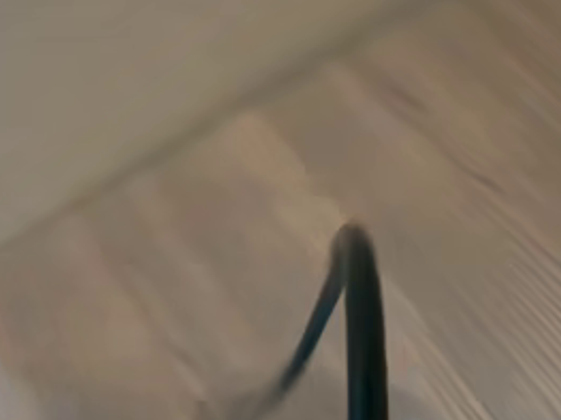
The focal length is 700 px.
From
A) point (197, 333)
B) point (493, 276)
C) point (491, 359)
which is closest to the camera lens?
point (491, 359)

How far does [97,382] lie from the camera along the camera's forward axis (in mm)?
560

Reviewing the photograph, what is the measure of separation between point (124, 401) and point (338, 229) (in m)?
0.216

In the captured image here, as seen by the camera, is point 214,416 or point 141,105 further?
point 141,105

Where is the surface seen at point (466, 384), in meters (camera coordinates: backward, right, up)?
(-0.489, 0.136, -0.128)

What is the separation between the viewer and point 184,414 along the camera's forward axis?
0.529 meters

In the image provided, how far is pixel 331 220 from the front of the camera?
0.587 meters

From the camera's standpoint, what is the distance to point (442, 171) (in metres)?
0.587

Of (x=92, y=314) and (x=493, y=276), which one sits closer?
(x=493, y=276)

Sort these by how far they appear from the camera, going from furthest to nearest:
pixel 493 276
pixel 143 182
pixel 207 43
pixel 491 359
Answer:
pixel 143 182 → pixel 207 43 → pixel 493 276 → pixel 491 359

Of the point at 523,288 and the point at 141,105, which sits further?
the point at 141,105

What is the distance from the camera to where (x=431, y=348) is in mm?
510

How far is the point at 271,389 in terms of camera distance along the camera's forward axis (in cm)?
52.3

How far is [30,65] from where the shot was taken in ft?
1.763

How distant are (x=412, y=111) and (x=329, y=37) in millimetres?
109

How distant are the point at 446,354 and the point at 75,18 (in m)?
0.365

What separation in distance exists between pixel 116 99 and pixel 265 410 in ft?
0.921

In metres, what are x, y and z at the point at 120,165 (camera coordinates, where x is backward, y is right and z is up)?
(-0.651, -0.141, 0.040)

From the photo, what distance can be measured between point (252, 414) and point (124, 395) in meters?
0.104

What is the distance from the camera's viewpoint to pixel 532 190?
558 millimetres

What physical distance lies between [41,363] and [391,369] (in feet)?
0.924

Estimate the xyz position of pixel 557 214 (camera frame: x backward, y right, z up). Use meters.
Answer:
(-0.542, 0.226, -0.003)

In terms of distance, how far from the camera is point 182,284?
58.9 cm
